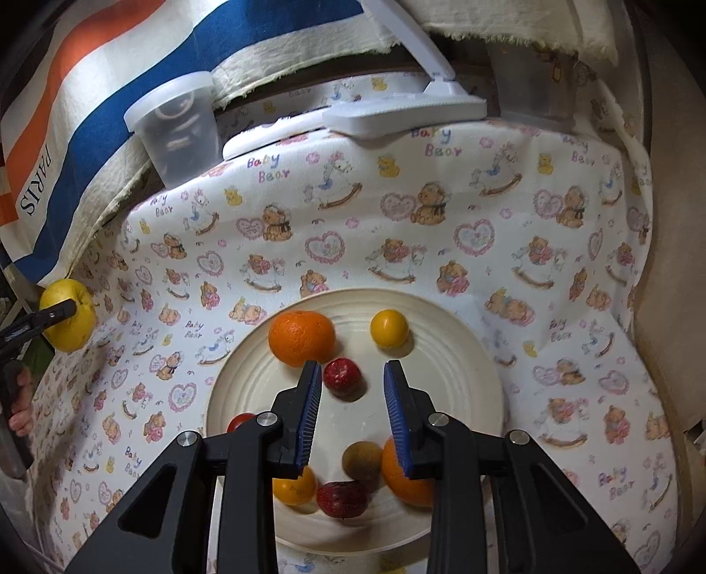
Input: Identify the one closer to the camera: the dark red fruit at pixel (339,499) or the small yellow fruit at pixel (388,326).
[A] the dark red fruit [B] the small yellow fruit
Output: A
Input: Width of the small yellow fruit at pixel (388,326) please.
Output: 2.7 cm
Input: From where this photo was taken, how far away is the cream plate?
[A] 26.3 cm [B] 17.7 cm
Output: B
